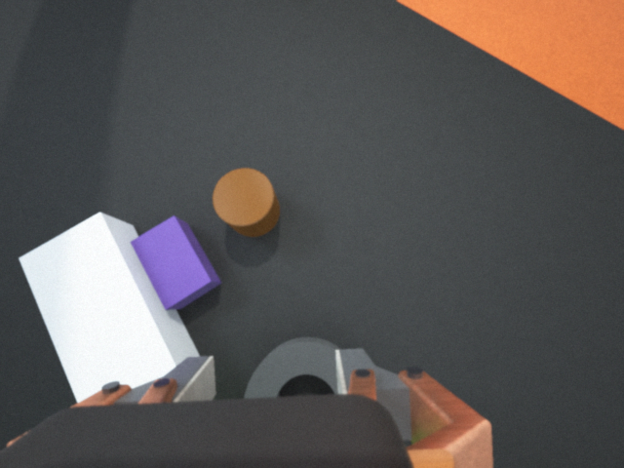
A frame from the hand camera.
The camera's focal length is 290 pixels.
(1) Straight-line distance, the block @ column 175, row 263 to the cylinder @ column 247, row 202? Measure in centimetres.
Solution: 5.4 centimetres
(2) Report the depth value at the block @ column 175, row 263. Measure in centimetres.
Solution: 16.2 centimetres
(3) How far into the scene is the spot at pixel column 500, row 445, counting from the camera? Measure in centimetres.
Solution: 15.6 centimetres
